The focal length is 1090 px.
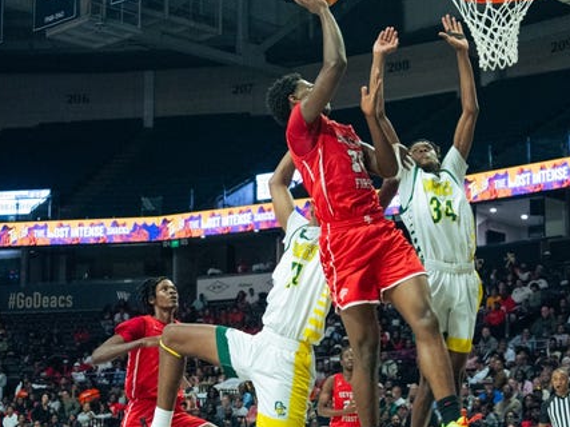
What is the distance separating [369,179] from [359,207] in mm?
280

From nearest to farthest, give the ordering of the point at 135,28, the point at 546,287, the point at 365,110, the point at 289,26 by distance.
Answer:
the point at 365,110
the point at 546,287
the point at 135,28
the point at 289,26

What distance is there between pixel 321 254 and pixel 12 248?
3377 centimetres

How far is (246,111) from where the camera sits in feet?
137

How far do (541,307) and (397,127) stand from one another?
12546mm

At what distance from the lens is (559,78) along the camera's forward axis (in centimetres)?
3442

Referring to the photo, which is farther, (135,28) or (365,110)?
(135,28)

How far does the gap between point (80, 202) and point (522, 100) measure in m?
16.1

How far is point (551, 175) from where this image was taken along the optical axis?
1093 inches

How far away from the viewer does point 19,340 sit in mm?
35793

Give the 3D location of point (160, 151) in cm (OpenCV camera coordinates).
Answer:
(-460, -230, 4080)

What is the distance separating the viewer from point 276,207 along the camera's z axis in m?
7.99

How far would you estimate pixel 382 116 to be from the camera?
284 inches

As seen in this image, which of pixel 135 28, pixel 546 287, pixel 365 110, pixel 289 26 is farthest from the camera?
pixel 289 26

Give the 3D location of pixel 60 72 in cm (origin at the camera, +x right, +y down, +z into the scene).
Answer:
(-894, -562, 4415)

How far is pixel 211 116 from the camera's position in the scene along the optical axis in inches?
1657

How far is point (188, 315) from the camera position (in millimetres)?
34092

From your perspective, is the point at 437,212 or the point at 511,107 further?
the point at 511,107

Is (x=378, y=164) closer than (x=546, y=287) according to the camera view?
Yes

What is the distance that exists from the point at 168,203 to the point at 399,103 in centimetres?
886

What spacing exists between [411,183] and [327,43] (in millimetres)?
1863

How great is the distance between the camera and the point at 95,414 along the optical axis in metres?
26.3

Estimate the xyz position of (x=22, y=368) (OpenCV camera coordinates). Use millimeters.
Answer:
(-8052, 4772, 33681)
